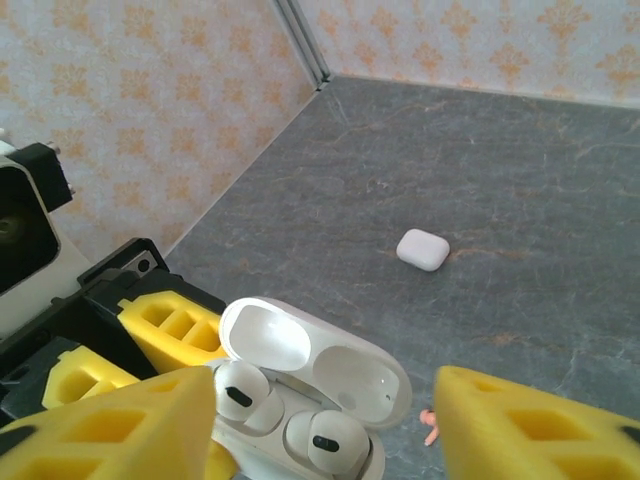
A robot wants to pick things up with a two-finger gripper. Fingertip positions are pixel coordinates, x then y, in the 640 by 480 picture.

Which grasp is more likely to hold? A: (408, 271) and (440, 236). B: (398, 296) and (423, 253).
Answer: A

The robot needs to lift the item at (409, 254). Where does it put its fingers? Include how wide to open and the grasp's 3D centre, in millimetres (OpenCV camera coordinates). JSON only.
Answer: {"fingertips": [[410, 274], [437, 234]], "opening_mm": 63, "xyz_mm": [122, 21, 477]}

